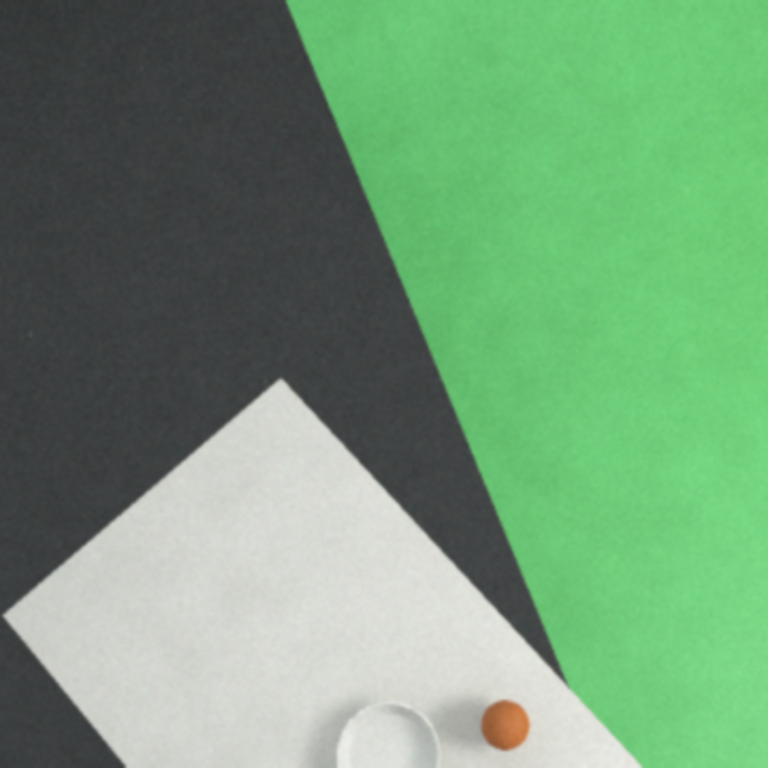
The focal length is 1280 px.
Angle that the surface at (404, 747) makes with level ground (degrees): 0
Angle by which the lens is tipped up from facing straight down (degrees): 18
